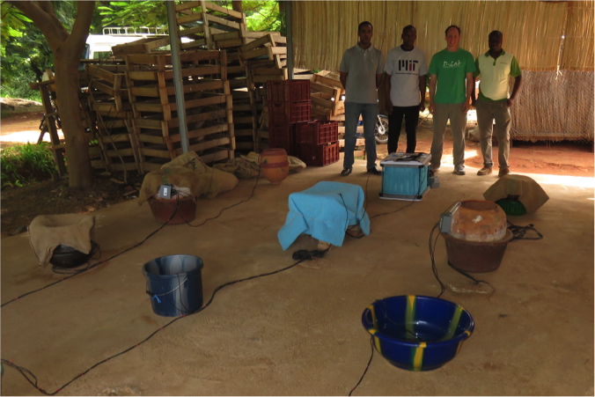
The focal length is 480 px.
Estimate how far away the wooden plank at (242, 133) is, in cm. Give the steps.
Edges: (234, 133), (253, 132)
Actual size ~ 37.0 cm
Size in the image = sqrt((253 - 234)**2 + (133 - 132)**2) = 19 px
Distance from the camera = focal length * actual size / size in the image = 480 * 37.0 / 19 = 934.7 cm
